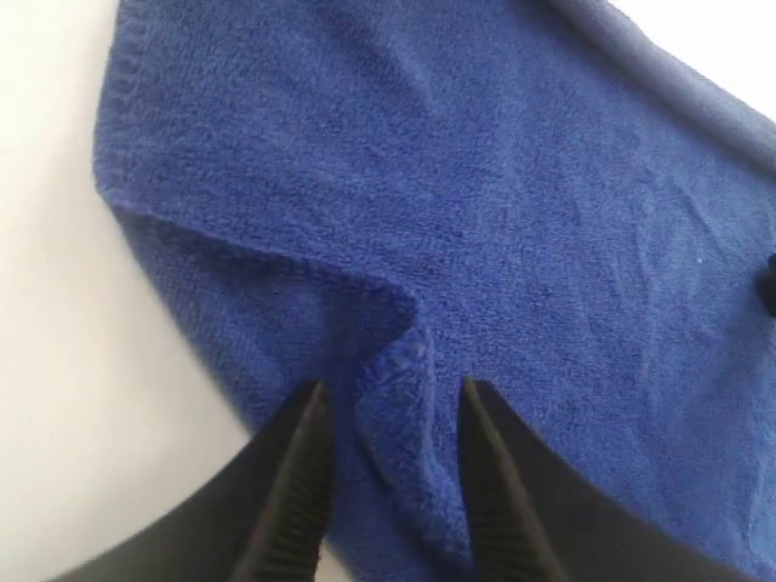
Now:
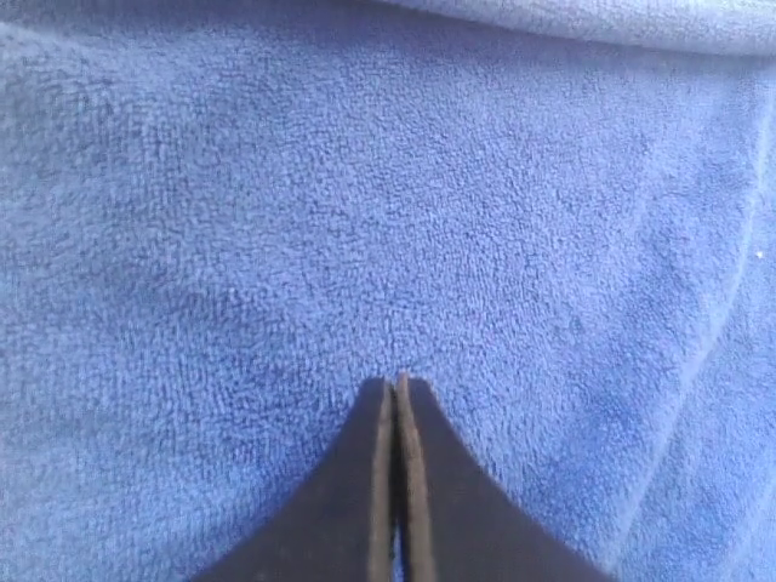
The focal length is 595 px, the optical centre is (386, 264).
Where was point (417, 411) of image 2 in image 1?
on the gripper
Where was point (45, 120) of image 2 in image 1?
out of view
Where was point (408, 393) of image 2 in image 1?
on the gripper
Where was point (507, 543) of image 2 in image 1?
on the gripper
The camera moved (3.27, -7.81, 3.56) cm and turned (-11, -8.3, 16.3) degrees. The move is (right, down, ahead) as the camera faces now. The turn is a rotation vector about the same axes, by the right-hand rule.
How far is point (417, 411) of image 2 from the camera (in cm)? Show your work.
Same point in image 1: it moves with the camera, so can't triangulate
Estimated depth ≈ 9.9 cm
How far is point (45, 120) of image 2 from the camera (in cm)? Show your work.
Same point in image 1: out of view, so can't triangulate
Estimated depth ≈ 10.3 cm
